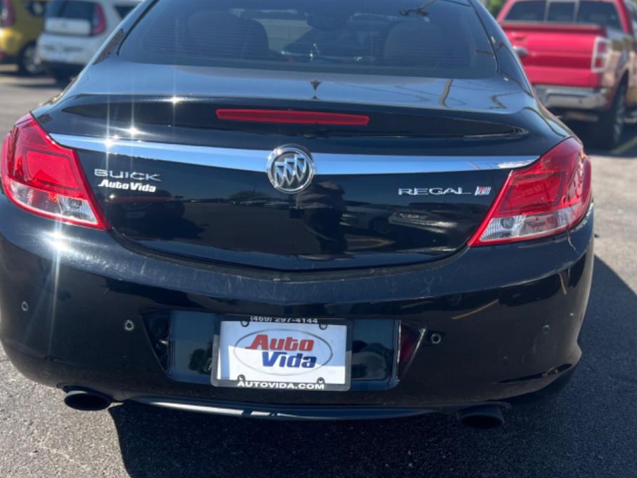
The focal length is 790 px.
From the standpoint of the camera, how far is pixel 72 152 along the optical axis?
2289 millimetres

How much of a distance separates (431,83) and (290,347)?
40.0 inches

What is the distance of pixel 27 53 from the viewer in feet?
56.3

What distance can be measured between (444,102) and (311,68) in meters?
0.56

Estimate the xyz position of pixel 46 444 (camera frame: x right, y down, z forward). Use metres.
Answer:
(-0.96, 0.72, 2.81)

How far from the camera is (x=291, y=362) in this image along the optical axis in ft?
7.26

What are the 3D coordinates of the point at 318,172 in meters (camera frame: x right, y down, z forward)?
(0.00, -0.18, 2.17)

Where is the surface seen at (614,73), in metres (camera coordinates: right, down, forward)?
(3.56, -1.99, 9.40)

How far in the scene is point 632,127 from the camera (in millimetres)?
12734

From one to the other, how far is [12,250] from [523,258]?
4.97 feet

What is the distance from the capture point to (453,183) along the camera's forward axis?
221cm

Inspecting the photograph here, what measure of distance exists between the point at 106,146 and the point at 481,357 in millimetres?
1233

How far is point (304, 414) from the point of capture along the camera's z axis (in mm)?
2237

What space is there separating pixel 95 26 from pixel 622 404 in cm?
1356

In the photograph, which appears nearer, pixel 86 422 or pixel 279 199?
pixel 279 199

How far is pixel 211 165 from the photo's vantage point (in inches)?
86.0

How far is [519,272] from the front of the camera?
225 centimetres

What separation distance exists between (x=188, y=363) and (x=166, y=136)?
644 millimetres

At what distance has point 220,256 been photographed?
7.32 feet

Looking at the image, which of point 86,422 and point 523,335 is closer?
point 523,335

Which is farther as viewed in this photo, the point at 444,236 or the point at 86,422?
the point at 86,422
